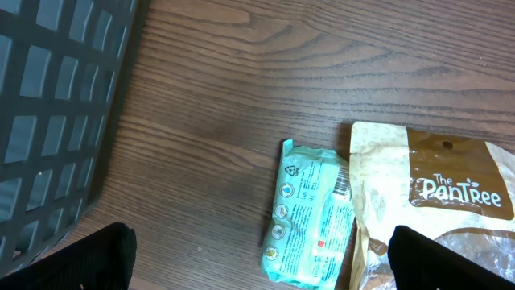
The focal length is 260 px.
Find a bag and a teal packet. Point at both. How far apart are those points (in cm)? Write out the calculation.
Bag: at (433, 180), depth ~ 19.2 cm
Teal packet: at (308, 234), depth ~ 22.7 cm
Gap across the image ~ 10.0 cm
Depth gap = 22.7 - 19.2 = 3.5 cm
Distance = sqrt(gap across the image**2 + depth gap**2) = sqrt(10.0**2 + 3.5**2) = 10.6 cm
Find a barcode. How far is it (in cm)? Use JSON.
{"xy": [340, 190], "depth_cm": 22.7}
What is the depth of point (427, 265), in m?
0.07
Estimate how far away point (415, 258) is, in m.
0.08
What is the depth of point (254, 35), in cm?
24.1
